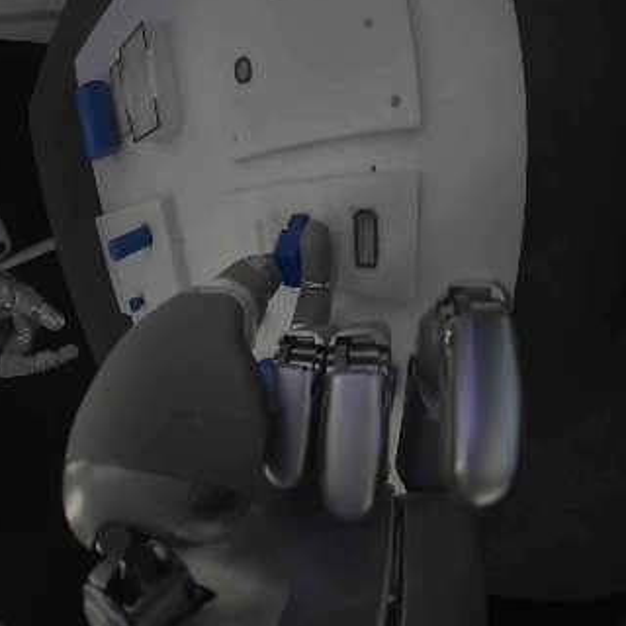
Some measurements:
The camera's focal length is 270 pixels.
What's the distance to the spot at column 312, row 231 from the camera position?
approximately 5.0 inches

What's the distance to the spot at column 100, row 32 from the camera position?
approximately 5.5 inches

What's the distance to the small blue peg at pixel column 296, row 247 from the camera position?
approximately 5.1 inches

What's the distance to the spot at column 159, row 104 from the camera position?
approximately 5.2 inches

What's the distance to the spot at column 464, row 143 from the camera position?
approximately 4.0 inches

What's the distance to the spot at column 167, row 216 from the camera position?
approximately 7.1 inches

